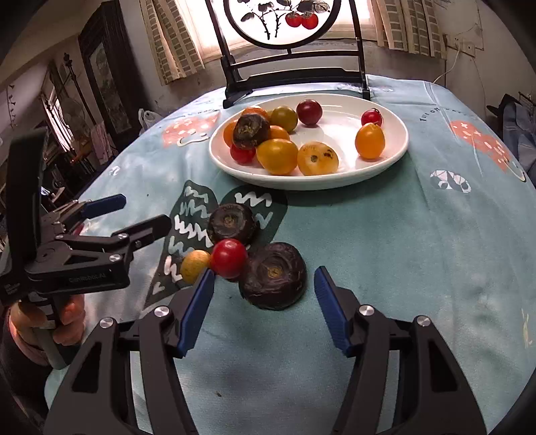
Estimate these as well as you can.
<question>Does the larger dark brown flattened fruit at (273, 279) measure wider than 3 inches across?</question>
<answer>nope</answer>
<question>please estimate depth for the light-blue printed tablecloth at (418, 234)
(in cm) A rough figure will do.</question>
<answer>~13 centimeters</answer>
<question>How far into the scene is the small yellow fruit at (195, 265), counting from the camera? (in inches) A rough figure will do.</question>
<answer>~6 inches</answer>
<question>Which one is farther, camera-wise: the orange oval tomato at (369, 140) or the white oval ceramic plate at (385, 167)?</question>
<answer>the orange oval tomato</answer>
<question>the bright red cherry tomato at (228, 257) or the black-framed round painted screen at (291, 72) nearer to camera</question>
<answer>the bright red cherry tomato</answer>
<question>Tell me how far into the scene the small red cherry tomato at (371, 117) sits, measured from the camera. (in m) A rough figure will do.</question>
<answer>~0.22 meters</answer>
